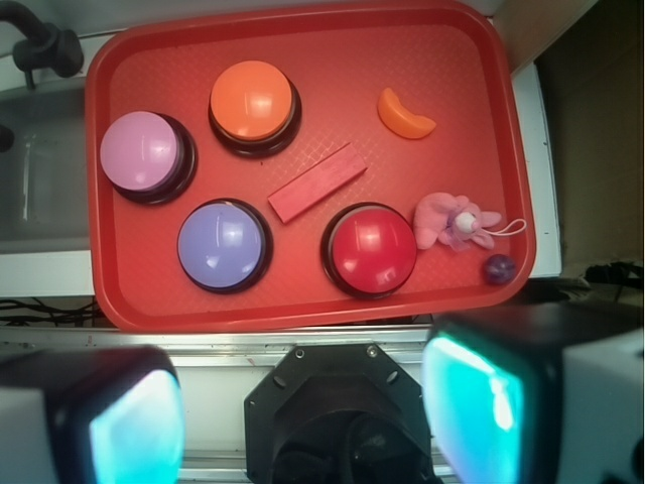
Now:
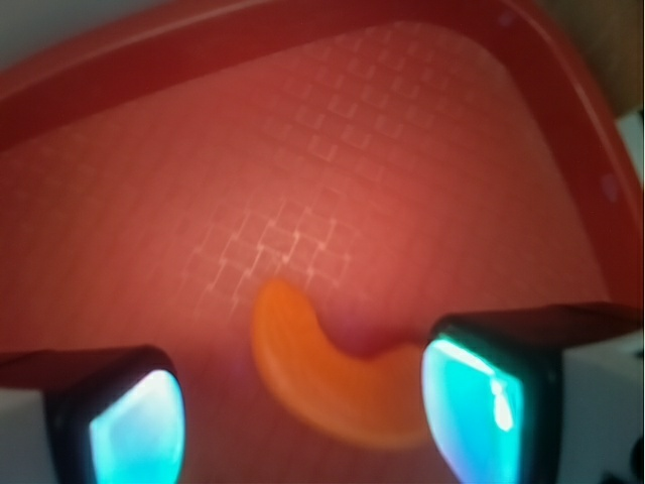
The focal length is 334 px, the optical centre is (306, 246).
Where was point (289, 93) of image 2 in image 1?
[402, 40]
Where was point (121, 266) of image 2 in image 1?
[341, 77]
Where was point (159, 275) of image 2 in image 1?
[352, 82]
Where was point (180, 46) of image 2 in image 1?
[373, 16]
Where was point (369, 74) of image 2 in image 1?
[430, 40]
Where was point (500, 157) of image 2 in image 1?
[467, 77]
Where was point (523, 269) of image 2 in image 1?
[464, 112]
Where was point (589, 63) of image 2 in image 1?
[510, 52]
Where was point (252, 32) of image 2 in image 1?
[396, 17]
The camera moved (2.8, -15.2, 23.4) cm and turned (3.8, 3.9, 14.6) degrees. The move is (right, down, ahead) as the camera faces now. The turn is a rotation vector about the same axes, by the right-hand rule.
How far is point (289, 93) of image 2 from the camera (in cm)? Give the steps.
Match in image 1: (402, 40)
Lens distortion: too large to triangulate
Estimated depth ≈ 11.2 cm
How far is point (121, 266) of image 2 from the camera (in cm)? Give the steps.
Match in image 1: (341, 77)
Lens distortion: small
Without the rotation = (341, 77) rotated by (-3.8, -3.9, -14.6) degrees = (278, 103)
Disparity in y = 103 - 266 = -163 px
Pixels from centre = 103 - 246 = -143 px
Depth = (focal length × move down - pixels from centre × move ahead) / disparity = (334 × (-15.2) - (-143) × 23.4) / (-163) = (-5076.8 - (-3346.2)) / (-163) = -1730.6 / (-163) = 10.6 cm
